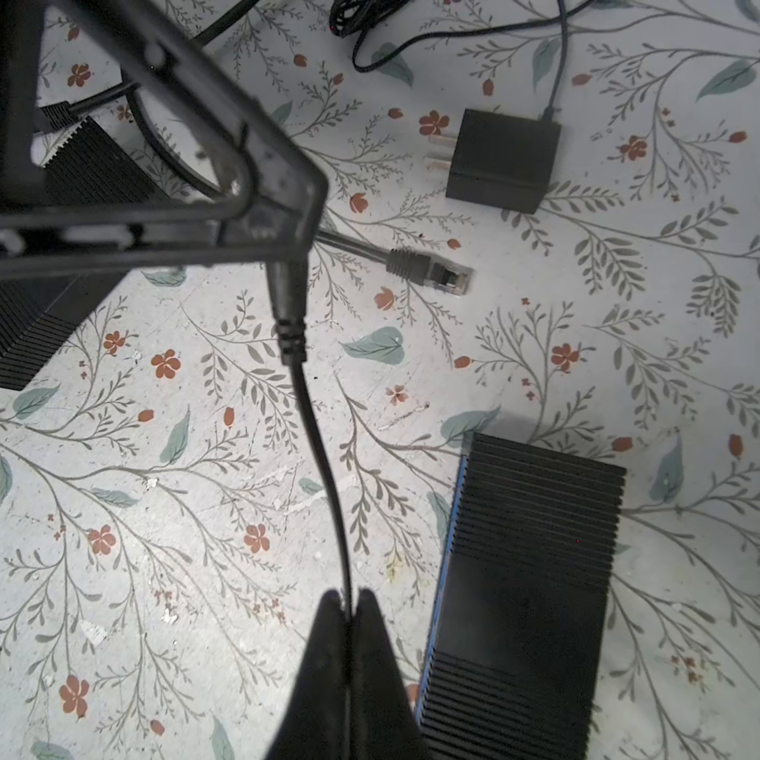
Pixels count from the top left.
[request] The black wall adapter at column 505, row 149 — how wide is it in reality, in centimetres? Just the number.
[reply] 4.8
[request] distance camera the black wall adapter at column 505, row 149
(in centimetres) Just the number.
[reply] 21.1
